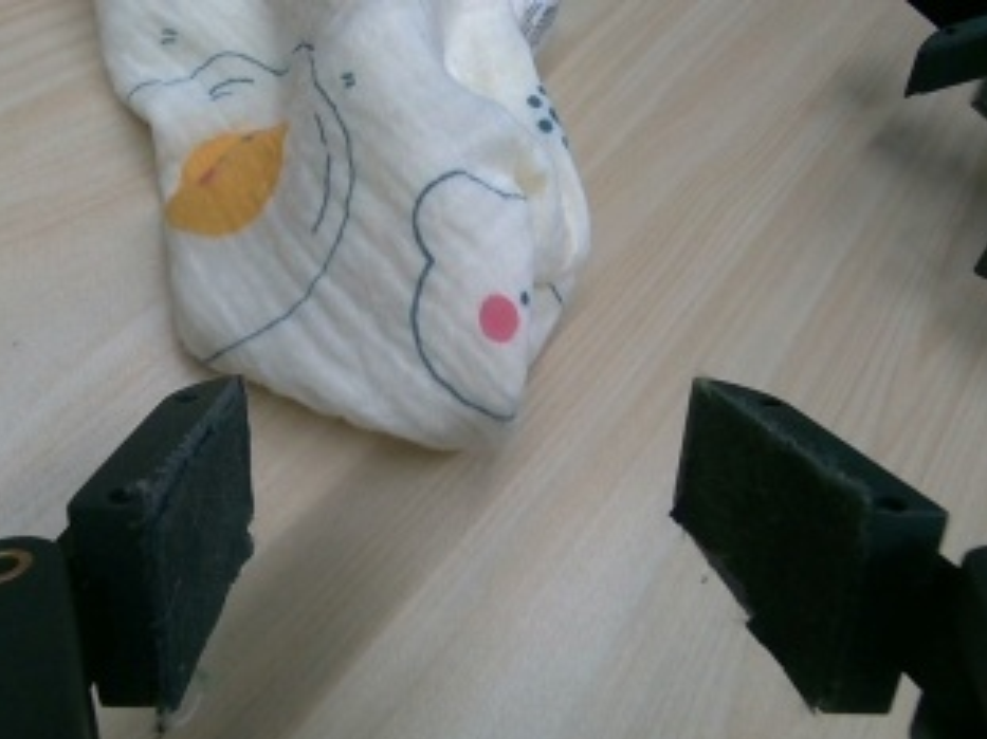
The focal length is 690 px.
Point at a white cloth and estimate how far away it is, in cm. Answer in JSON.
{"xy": [376, 214], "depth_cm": 12.6}
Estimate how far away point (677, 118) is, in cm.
24.0
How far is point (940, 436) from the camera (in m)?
0.215
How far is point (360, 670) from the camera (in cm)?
13.4
